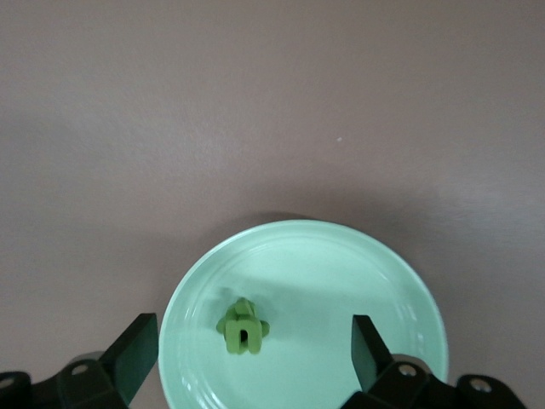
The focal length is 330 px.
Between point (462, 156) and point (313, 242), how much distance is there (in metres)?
0.12

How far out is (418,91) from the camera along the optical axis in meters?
0.23

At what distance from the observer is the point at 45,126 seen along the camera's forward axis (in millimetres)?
246

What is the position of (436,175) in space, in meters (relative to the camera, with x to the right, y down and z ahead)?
(0.118, -0.024, 0.240)

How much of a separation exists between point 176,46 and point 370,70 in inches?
5.56

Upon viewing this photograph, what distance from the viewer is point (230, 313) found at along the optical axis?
0.23 meters

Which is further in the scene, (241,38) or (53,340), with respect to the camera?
(53,340)

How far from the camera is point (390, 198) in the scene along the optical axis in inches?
9.54

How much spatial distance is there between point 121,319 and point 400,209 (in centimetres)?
23.1

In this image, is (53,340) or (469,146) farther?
(53,340)

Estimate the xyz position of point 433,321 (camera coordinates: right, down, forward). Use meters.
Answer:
(0.108, 0.077, 0.223)

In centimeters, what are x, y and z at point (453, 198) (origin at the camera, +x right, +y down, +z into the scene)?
(13.1, -0.7, 24.1)

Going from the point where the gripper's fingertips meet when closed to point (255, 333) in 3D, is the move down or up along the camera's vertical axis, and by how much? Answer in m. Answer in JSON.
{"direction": "down", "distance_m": 0.022}

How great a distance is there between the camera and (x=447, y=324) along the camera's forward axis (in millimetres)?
249

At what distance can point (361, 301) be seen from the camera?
0.24 metres

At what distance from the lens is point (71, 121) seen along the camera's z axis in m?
0.24

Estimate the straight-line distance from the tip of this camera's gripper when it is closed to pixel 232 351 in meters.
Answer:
0.07

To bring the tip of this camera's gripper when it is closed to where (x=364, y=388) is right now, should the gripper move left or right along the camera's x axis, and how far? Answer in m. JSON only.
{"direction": "right", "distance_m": 0.044}

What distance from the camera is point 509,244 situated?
0.24m

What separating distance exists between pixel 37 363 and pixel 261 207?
0.726ft

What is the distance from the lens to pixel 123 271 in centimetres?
25.5

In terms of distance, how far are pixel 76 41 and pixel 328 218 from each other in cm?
22.6

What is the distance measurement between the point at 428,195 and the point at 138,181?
8.51 inches

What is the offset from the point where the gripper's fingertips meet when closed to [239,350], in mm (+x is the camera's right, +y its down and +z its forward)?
(-14, 34, 58)

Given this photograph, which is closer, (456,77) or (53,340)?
(456,77)
